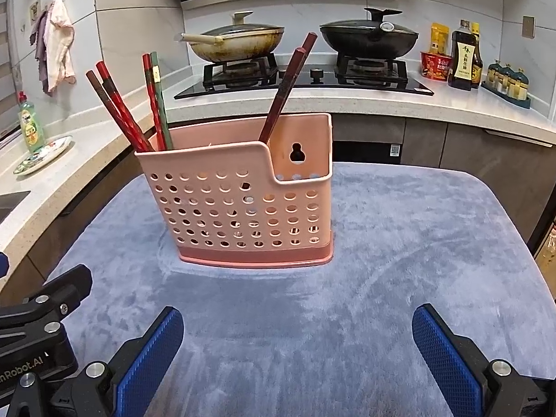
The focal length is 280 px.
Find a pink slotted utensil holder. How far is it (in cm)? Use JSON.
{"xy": [239, 201], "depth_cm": 25.3}
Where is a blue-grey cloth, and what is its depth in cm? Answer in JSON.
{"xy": [299, 398], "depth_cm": 19.6}
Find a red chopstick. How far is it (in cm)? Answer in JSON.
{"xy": [127, 118], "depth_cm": 21.8}
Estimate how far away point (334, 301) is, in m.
0.266
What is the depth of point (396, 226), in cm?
34.3
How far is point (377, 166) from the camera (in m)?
0.462
